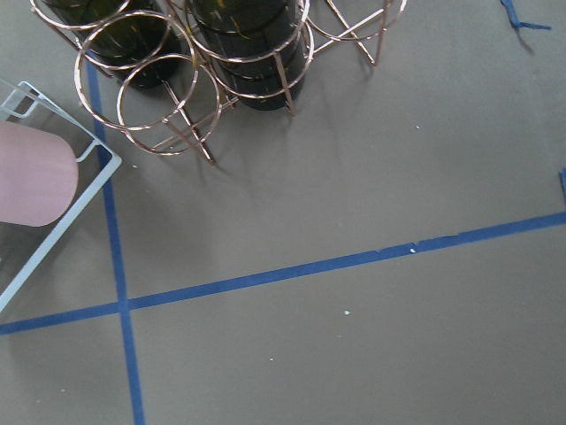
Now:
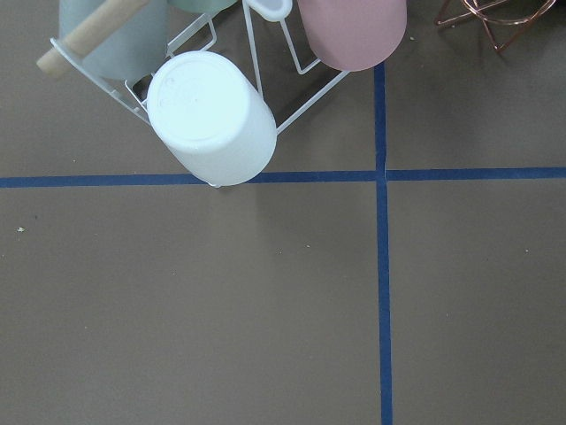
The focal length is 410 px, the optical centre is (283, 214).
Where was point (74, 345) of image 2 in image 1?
out of view
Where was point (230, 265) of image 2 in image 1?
out of view
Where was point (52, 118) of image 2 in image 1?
out of view
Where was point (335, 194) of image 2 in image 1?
[83, 332]
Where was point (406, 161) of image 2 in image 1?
[145, 287]
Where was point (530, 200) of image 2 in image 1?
[268, 306]
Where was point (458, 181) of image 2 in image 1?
[196, 299]
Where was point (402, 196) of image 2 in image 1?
[146, 323]
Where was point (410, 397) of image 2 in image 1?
out of view
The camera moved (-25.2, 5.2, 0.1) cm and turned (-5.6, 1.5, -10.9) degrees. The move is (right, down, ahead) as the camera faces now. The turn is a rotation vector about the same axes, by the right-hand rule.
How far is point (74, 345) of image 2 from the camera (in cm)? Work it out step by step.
In image 1: out of view, so can't triangulate
Estimated depth ~ 37.9 cm
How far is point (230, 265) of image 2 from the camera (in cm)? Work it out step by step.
In image 1: out of view, so can't triangulate
Estimated depth ~ 37.4 cm
